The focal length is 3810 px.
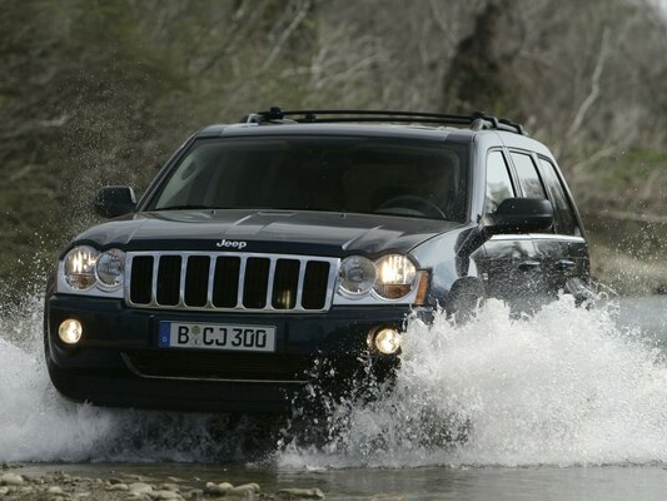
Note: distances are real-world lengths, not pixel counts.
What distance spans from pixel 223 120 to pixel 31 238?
467 inches

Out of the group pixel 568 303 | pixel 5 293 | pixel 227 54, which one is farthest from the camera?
pixel 227 54

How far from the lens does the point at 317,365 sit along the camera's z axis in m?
16.6

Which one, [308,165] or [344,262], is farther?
[308,165]

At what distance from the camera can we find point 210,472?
53.4ft

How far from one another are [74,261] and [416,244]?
167 centimetres

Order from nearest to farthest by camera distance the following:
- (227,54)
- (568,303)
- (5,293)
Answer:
(568,303), (5,293), (227,54)

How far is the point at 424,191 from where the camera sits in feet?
63.8

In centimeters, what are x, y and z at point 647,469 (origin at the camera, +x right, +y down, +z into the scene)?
(141, 98, 1714)

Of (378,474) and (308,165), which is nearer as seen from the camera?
(378,474)

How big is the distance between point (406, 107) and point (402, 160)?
59.0 meters

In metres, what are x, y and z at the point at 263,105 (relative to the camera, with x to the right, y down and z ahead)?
(-1.08, -2.22, 58.56)

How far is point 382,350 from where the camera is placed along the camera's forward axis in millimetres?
16531

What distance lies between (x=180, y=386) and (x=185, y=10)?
146 ft

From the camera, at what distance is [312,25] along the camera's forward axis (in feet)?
231

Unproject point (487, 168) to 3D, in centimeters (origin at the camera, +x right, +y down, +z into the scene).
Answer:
(80, -43, 1991)

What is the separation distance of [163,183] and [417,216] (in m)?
2.00

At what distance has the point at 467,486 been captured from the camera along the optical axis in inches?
604

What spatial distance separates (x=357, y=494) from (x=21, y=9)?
115ft

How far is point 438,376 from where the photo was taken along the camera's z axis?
16.7 meters

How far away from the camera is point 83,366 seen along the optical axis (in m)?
17.3

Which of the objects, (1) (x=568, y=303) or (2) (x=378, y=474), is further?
(1) (x=568, y=303)

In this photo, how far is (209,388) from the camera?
16.8 metres
